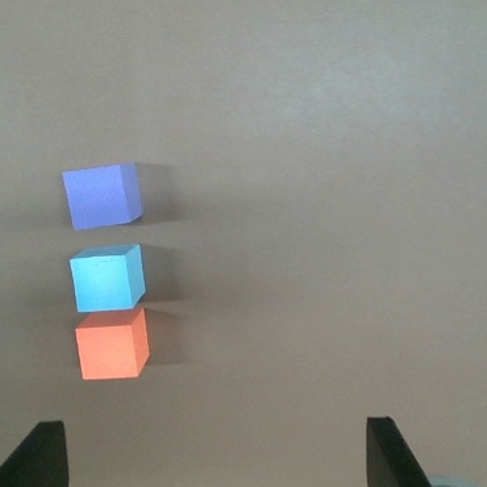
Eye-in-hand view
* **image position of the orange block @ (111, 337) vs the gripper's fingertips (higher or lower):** higher
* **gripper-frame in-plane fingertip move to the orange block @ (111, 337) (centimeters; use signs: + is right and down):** -13.8, 9.0
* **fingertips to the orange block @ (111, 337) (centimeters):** 42.0
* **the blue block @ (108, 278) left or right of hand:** left
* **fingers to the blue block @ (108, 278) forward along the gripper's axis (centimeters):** 37.4
